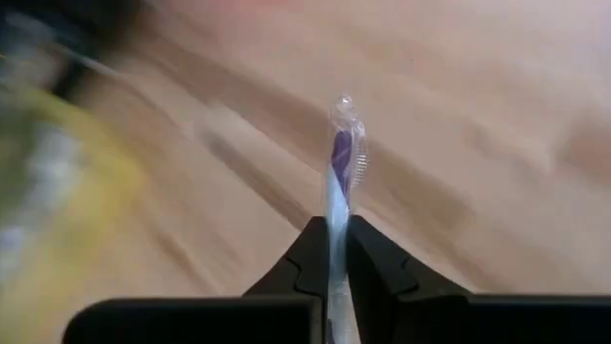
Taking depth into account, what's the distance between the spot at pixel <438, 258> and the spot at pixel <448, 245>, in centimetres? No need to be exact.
1 centimetre.
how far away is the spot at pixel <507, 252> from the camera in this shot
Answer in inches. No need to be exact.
7 inches.
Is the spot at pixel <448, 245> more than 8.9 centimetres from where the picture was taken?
Yes.
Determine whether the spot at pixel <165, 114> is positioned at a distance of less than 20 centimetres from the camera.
No.
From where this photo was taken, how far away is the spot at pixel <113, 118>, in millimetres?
340 millimetres.
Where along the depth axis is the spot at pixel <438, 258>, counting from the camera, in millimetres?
191 millimetres.
